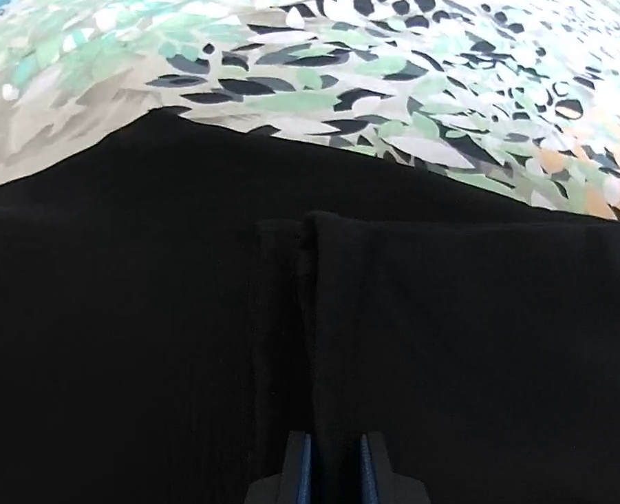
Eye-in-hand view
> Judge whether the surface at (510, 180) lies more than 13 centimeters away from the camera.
Yep
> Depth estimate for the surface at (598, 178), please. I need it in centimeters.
25.5 centimeters
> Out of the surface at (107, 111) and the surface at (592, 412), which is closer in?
The surface at (592, 412)
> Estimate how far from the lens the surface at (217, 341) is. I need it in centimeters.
15.1 centimeters
